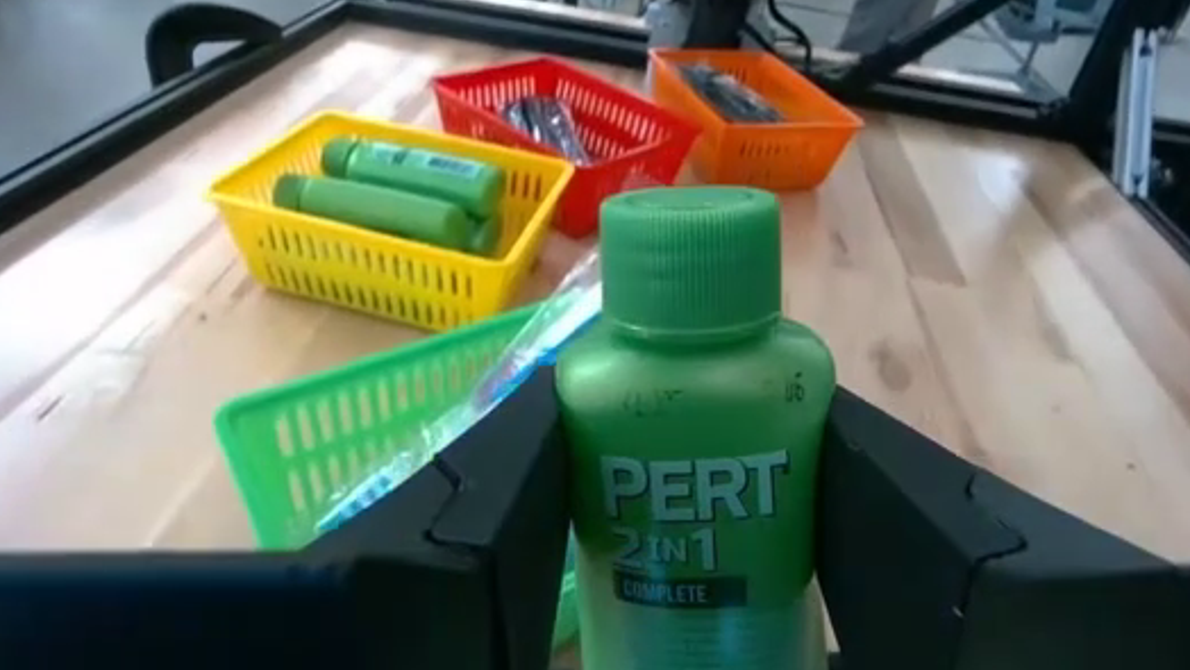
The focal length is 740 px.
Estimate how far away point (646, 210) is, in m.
0.086
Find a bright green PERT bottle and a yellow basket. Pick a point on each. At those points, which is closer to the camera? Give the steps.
Bright green PERT bottle: pixel (693, 378), depth ≈ 8.5 cm
Yellow basket: pixel (437, 287), depth ≈ 33.9 cm
Depths: 8.5 < 33.9
Closer: bright green PERT bottle
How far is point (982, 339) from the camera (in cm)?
41.6
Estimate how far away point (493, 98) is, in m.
0.516
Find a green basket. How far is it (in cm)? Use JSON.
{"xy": [316, 430], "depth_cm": 25.1}
